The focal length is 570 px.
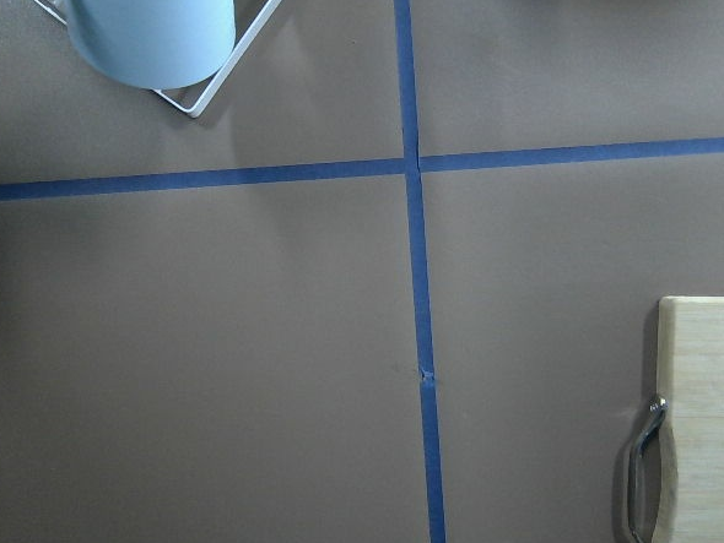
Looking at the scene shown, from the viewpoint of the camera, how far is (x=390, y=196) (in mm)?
358

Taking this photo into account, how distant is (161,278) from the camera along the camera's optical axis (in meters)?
0.354

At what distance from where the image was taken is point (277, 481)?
36.1cm

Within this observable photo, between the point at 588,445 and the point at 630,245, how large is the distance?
5.14 inches

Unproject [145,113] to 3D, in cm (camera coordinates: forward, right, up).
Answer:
(35.0, -13.4, 9.8)

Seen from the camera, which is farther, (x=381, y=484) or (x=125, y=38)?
(x=381, y=484)

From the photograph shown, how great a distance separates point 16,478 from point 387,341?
9.73 inches

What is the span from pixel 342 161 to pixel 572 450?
23.5 centimetres

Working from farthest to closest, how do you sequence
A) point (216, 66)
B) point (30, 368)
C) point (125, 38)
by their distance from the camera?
1. point (30, 368)
2. point (216, 66)
3. point (125, 38)

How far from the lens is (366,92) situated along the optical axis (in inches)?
13.99

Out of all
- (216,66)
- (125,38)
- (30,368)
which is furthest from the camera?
(30,368)

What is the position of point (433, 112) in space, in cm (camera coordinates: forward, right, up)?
(35.7, 4.5, 10.0)

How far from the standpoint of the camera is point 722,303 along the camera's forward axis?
0.353 meters

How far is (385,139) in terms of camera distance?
357 mm

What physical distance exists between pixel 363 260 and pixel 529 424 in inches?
5.86

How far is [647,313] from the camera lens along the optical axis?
36.7 centimetres

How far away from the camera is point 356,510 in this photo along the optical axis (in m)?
0.363

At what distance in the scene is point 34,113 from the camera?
1.141 ft

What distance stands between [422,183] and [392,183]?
19mm

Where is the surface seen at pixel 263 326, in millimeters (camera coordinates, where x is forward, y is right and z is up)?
(358, -62, -35)

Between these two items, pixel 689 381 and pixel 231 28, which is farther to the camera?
pixel 689 381

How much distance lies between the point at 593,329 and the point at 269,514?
237 mm
